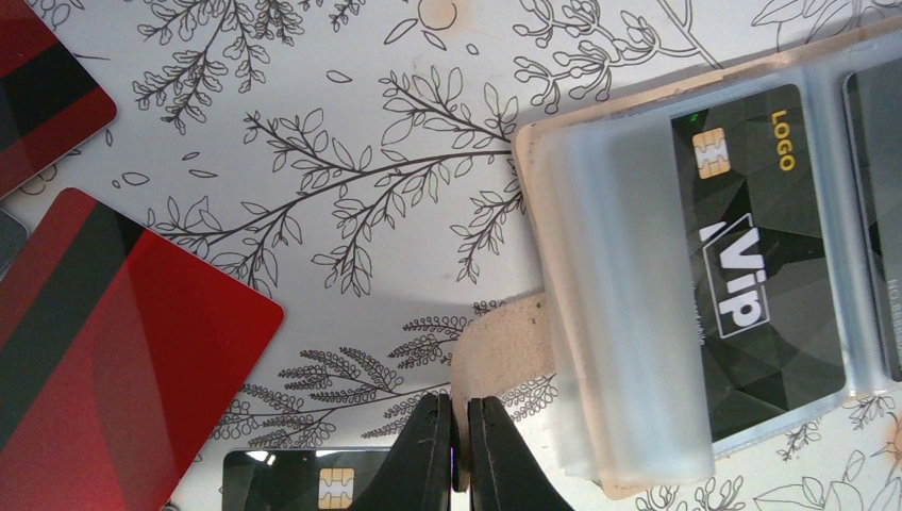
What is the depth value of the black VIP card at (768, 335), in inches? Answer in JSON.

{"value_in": 4.7}

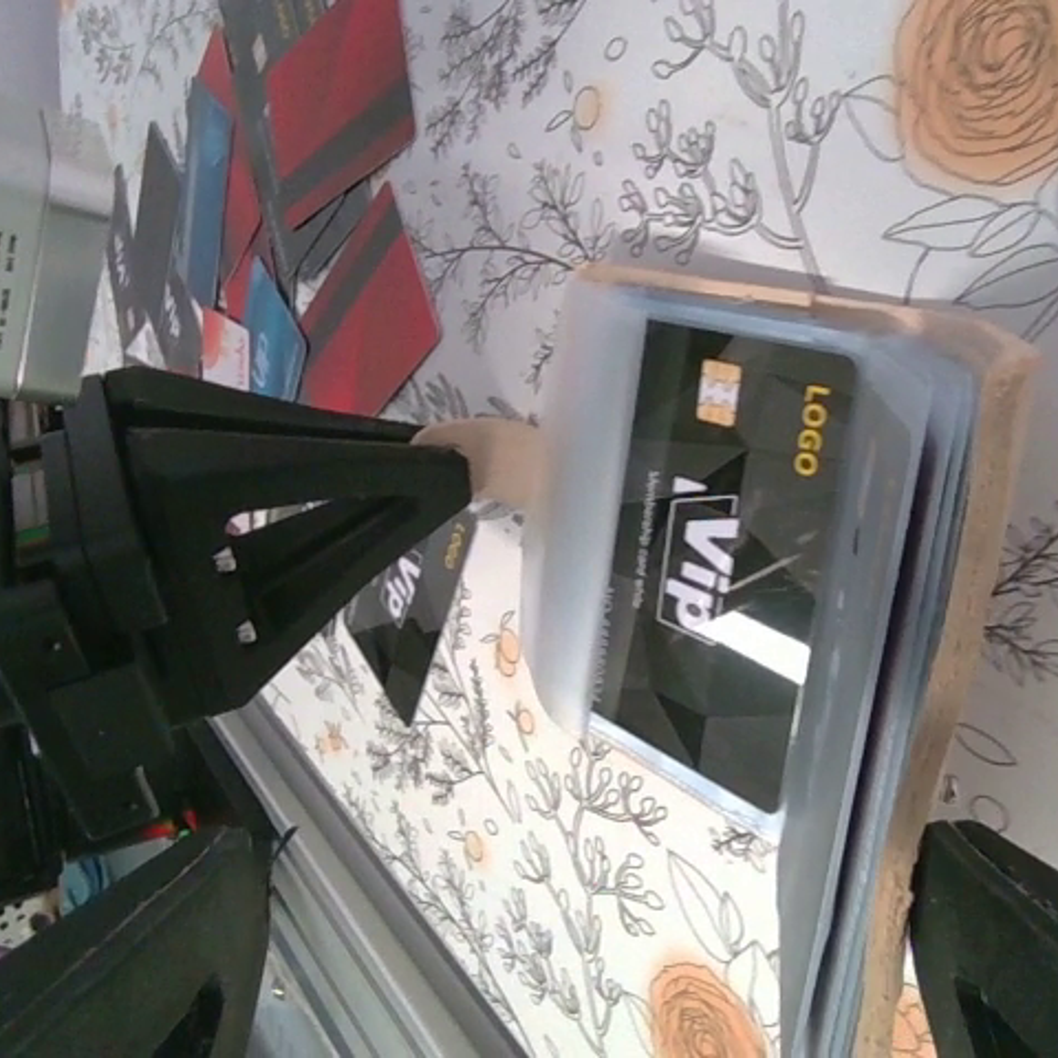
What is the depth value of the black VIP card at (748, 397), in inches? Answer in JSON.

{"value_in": 6.5}

